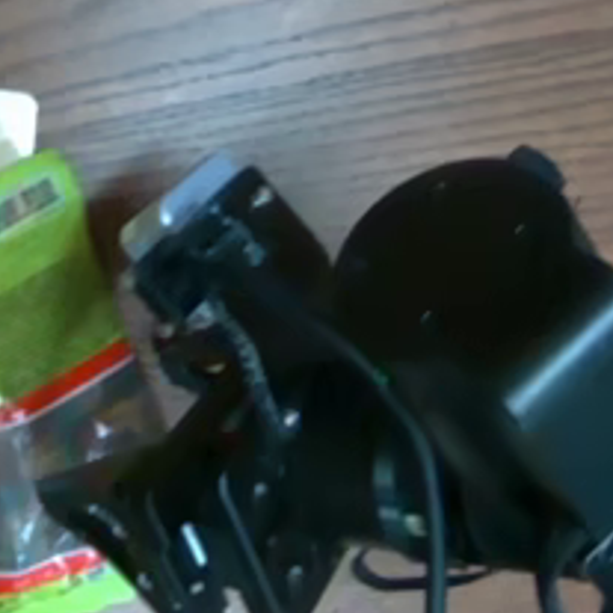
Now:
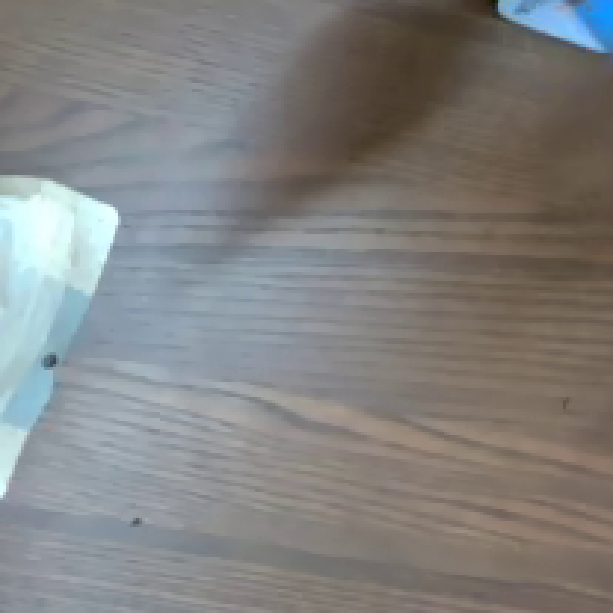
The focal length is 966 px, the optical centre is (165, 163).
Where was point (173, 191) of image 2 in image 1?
[62, 63]
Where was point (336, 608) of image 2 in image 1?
hidden
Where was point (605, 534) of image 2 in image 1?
out of view
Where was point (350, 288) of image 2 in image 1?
[297, 128]
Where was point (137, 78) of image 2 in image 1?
out of view
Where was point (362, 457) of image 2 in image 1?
hidden
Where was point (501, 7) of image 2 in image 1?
out of view
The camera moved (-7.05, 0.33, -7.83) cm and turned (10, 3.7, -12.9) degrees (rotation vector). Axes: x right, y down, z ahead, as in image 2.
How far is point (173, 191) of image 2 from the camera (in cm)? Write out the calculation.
In image 1: (62, 63)
Lens distortion: small
Corrected for the turn = (62, 63) rotated by (-10, -3.7, 12.9) degrees = (6, 203)
Disparity in x = 6 - 173 = -167 px
Pixels from centre = 6 - 165 = -159 px
Depth = (focal length * move right - pixels from centre * move ahead) / disparity = (966 * (-7.05) - (-159) * (-7.83)) / (-167) = (-6810.3 - 1244.97) / (-167) = -8055.27 / (-167) = 48.2 cm
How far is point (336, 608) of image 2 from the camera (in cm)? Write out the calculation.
In image 1: hidden, so can't triangulate
Depth by eye ~ 46.9 cm
